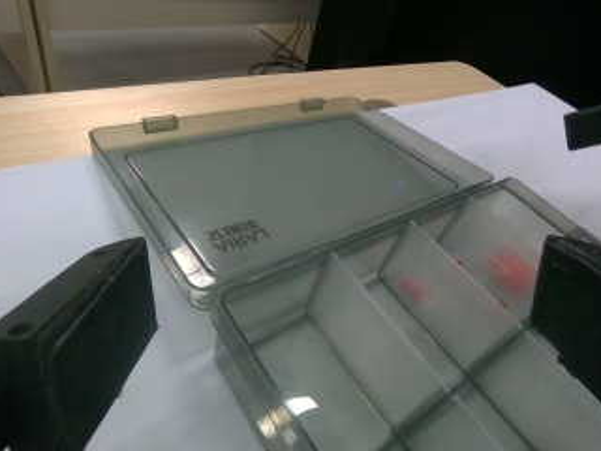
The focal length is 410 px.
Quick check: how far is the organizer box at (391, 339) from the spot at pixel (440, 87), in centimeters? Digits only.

41.7

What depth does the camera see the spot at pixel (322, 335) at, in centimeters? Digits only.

17.3

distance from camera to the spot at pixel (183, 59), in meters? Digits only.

1.751

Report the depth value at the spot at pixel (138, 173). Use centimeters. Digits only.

20.3

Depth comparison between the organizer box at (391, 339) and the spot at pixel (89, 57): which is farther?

spot at pixel (89, 57)

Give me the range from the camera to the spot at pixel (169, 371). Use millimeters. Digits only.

149

